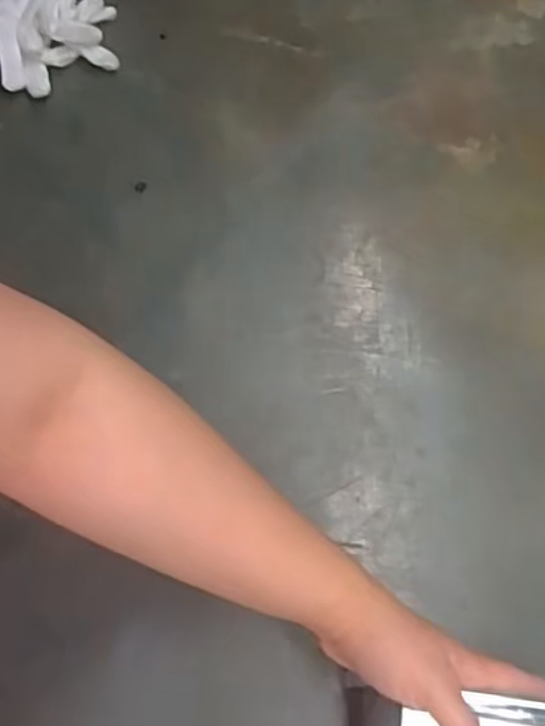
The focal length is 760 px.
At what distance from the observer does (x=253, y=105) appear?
67.1cm

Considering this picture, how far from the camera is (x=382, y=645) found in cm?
40.9

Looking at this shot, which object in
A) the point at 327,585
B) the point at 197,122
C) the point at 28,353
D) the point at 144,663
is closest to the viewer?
the point at 28,353

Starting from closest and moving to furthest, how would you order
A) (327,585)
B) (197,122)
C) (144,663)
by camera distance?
1. (327,585)
2. (144,663)
3. (197,122)

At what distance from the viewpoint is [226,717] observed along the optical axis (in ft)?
1.671

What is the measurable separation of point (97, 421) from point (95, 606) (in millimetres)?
213

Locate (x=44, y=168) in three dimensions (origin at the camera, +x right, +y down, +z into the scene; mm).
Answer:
(-192, -164, 628)

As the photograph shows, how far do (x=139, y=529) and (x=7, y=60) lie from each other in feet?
1.478

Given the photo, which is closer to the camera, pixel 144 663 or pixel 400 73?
pixel 144 663

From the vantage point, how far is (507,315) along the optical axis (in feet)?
1.960

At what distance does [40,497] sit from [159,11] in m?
0.509

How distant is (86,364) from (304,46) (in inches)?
18.18

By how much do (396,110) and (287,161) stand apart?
0.368 feet

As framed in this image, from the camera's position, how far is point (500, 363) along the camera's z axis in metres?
0.583

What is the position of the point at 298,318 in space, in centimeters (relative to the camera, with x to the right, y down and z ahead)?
(2.0, -3.6, 59.4)

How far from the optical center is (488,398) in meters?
0.571

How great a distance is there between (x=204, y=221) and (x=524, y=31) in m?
0.366

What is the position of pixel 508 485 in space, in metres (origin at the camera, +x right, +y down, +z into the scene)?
(0.166, 0.085, 0.551)

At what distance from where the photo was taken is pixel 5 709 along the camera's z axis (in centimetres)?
50.1

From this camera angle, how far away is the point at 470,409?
56.8cm

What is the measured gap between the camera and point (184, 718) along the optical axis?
509 millimetres

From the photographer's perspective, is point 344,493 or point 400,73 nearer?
point 344,493

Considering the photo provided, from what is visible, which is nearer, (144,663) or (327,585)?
(327,585)
